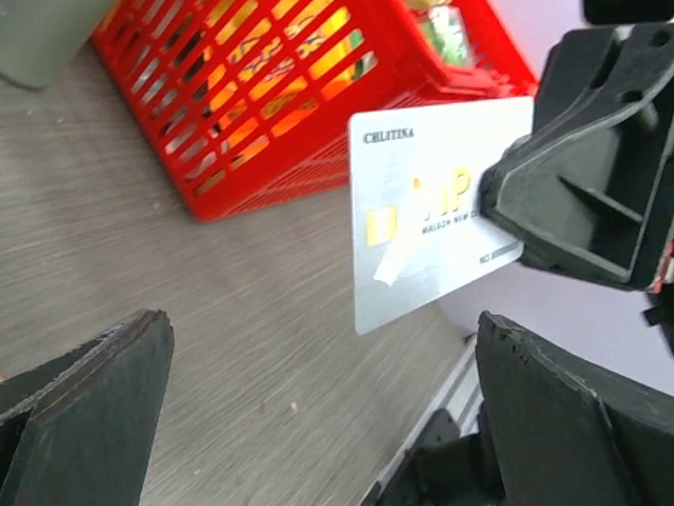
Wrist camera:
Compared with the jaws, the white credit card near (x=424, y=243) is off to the right.
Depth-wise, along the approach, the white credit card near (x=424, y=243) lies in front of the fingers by 2.0 cm.
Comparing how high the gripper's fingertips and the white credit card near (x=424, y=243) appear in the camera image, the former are lower.
